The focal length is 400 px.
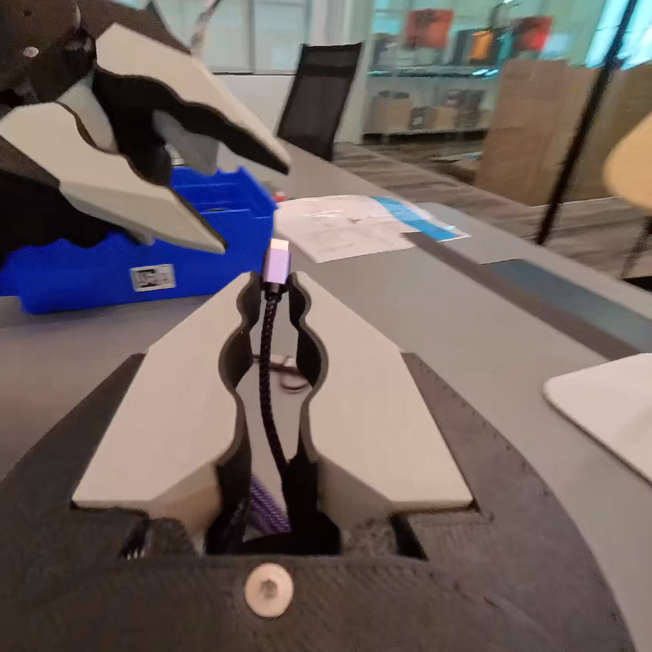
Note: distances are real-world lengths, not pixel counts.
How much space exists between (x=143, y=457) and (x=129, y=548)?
0.01 metres

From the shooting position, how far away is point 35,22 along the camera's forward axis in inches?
5.97

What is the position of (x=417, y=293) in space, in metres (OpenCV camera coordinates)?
(0.105, -0.041, 0.502)

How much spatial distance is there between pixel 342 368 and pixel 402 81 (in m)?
5.80

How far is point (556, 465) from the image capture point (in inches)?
12.01

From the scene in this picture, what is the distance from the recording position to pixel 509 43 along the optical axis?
5060mm

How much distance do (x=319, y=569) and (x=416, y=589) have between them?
12mm

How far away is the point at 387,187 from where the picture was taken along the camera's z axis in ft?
11.63

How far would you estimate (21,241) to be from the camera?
22.7 cm

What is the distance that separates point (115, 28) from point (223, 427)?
0.618 ft

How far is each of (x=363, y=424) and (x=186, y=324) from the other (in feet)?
0.17

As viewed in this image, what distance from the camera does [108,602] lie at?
4.6 cm

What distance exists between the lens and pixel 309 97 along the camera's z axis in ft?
5.32

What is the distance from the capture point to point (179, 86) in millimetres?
155

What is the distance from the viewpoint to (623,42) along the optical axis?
4.720 feet

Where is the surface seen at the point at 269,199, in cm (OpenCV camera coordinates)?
(-6.8, -14.6, 44.6)

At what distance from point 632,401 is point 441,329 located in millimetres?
160

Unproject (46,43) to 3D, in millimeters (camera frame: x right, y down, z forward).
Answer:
(-118, -118, 149)
